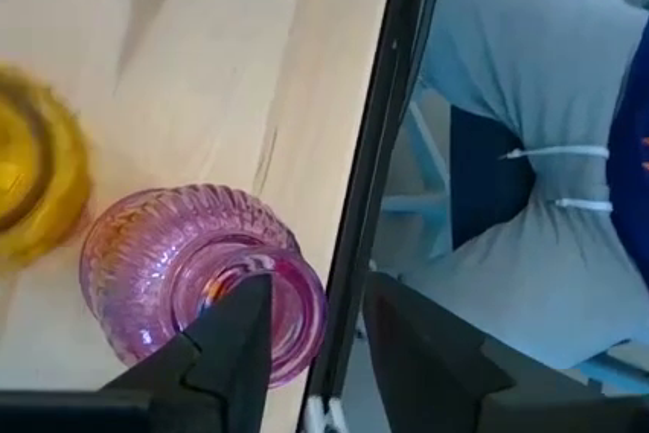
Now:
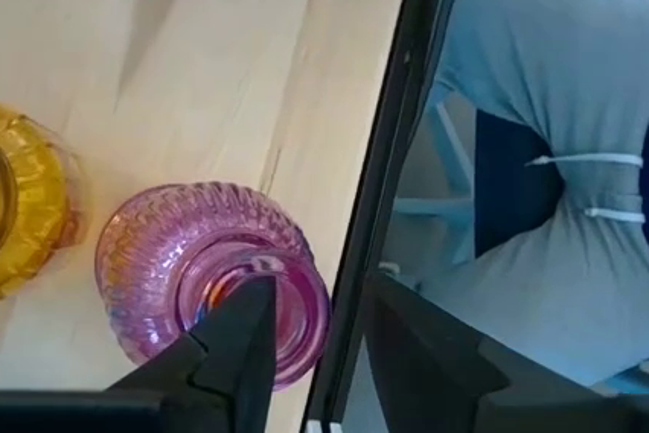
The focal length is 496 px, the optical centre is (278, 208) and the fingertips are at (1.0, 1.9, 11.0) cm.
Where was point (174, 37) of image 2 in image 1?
[171, 22]
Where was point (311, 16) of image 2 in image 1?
[304, 0]
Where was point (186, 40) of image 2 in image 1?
[183, 25]
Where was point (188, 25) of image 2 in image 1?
[184, 10]
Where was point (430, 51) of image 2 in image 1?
[416, 41]
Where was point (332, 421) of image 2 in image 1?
[332, 396]
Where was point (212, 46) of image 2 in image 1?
[208, 31]
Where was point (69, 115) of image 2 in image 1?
[69, 98]
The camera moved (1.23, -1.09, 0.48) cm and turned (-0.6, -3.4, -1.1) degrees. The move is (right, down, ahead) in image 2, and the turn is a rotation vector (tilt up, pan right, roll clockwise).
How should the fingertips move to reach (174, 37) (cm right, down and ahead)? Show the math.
Same point in image 1: (171, 22)
Lens distortion: small
Without the rotation = (171, 22) rotated by (0.6, 3.4, 1.1) degrees = (205, 16)
Disparity in x = 205 - 174 = 31 px
Pixels from centre = 205 - 278 = -73 px
Depth = (focal length * move right - pixels from centre * move ahead) / disparity = (496 * 1.23 - (-73) * 0.48) / 31 = (610.08 - (-35.04)) / 31 = 645.12 / 31 = 20.8 cm
Right of the camera = (x - centre x) * depth / focal length = (174 - 278) * 20.8 / 496 = -4.4 cm
Down from the camera = (y - centre y) * depth / focal length = (37 - 208) * 20.8 / 496 = -7.2 cm
From the fingertips = (right, down, depth) - fingertips = (-4.4, -7.2, 20.8) - (1.0, 1.9, 11.0) = (-5.4, -9.1, 9.8) cm
Is that point where the fingertips would close? no
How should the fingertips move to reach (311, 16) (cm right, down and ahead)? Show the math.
Same point in image 1: (304, 0)
Lens distortion: small
Without the rotation = (304, 0) rotated by (0.6, 3.4, 1.1) degrees = (338, -6)
Disparity in x = 338 - 311 = 27 px
Pixels from centre = 338 - 278 = 60 px
Depth = (focal length * move right - pixels from centre * move ahead) / disparity = (496 * 1.23 - 60 * 0.48) / 27 = (610.08 - 28.8) / 27 = 581.28 / 27 = 21.5 cm
Right of the camera = (x - centre x) * depth / focal length = (311 - 278) * 21.5 / 496 = 1.4 cm
Down from the camera = (y - centre y) * depth / focal length = (16 - 208) * 21.5 / 496 = -8.3 cm
From the fingertips = (right, down, depth) - fingertips = (1.4, -8.3, 21.5) - (1.0, 1.9, 11.0) = (0.4, -10.2, 10.5) cm
Is that point where the fingertips would close? no
